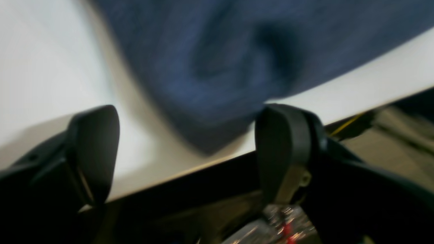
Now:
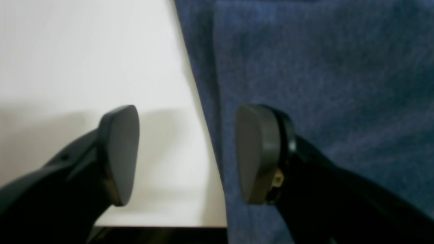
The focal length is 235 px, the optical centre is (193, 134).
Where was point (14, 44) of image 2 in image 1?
out of view
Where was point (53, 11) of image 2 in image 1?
out of view
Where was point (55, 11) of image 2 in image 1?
out of view
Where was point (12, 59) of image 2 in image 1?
out of view
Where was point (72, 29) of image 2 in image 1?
out of view
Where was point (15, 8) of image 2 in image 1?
out of view
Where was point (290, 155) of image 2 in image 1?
on the gripper
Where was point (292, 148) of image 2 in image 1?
on the gripper
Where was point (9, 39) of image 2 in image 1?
out of view
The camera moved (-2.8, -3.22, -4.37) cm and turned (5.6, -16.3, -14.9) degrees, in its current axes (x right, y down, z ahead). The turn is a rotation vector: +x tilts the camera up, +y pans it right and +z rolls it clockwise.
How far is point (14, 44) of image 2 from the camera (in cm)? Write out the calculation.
Match in image 1: out of view, so can't triangulate
Estimated depth: about 20.0 cm
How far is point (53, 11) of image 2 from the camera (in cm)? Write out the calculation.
Match in image 1: out of view, so can't triangulate
Estimated depth: about 17.8 cm
